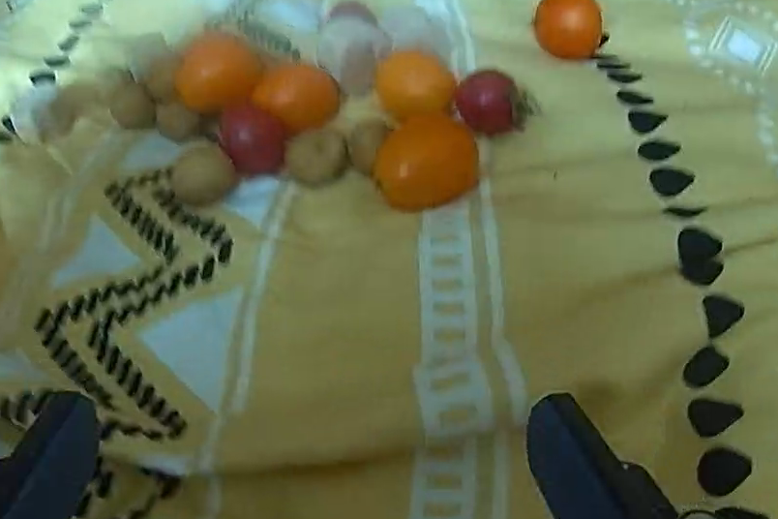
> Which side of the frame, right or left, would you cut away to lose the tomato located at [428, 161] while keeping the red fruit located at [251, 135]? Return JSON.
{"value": "right"}
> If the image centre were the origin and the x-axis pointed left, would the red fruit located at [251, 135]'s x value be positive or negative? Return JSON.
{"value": "positive"}
